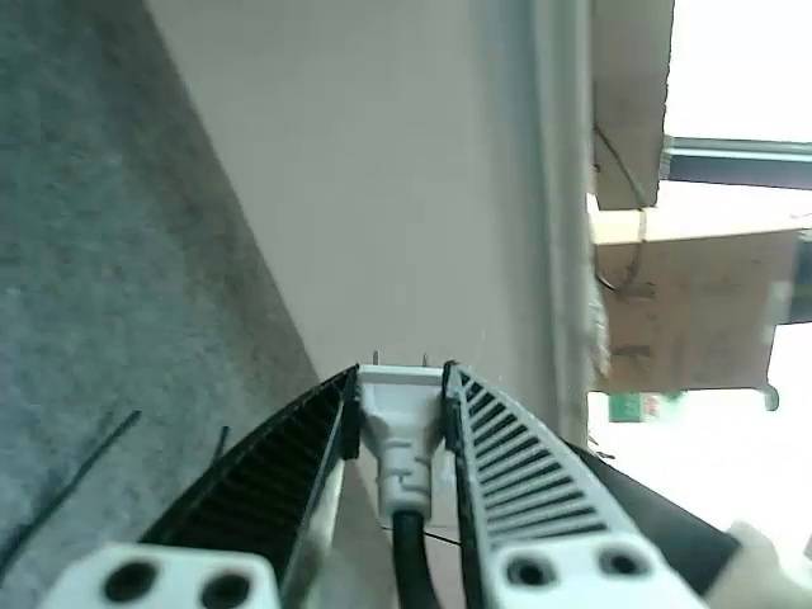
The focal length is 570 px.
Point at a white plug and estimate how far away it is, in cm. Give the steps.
Position in the image: (399, 393)
Edge pixels: (367, 443), (438, 443)
Apparent size = 438 − 367 = 71 px
Physical size ≈ 1.6 cm
Depth = focal length × physical size ÷ apparent size = 570 × 1.6 ÷ 71 = 12.8 cm
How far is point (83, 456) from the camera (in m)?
0.278
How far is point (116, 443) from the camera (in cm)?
30.2
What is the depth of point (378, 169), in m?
0.430
